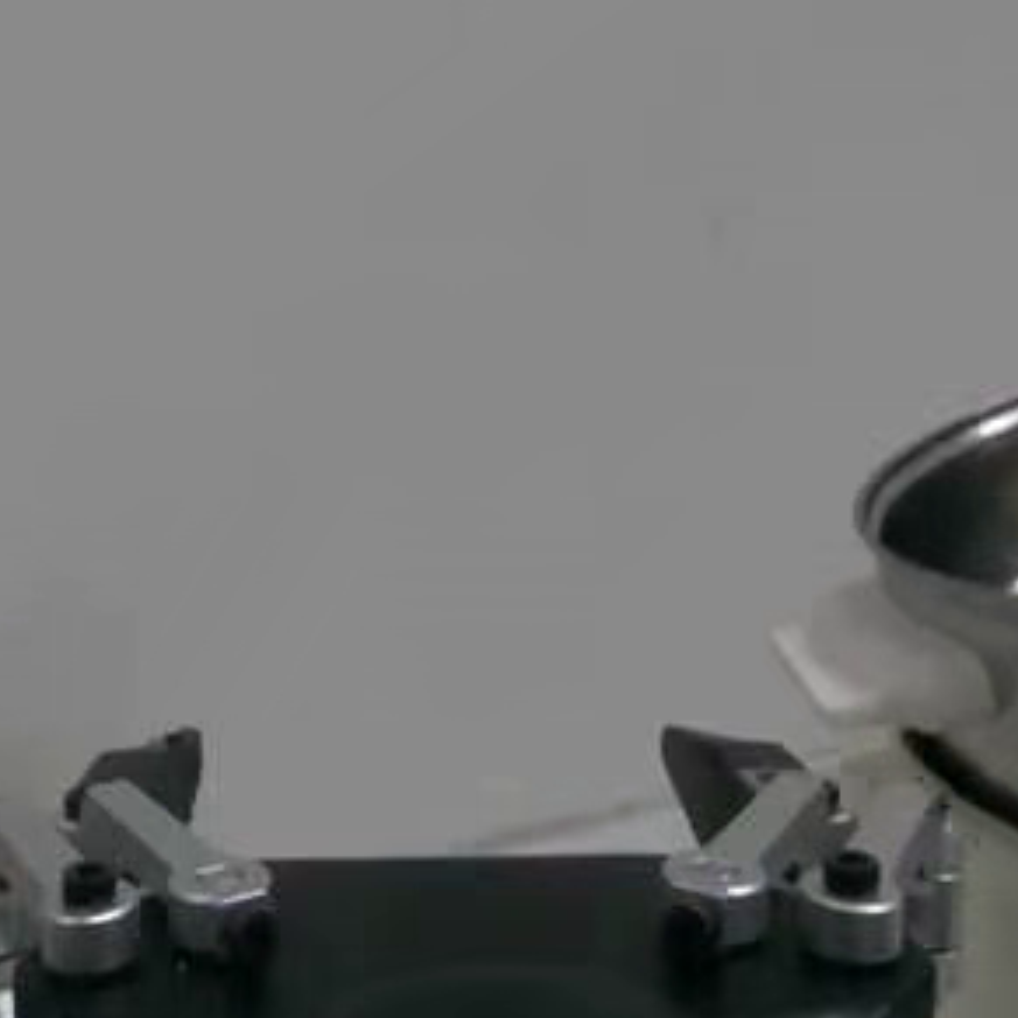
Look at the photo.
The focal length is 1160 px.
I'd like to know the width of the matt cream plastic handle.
Roughly 42 millimetres
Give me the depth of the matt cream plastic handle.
Roughly 338 millimetres
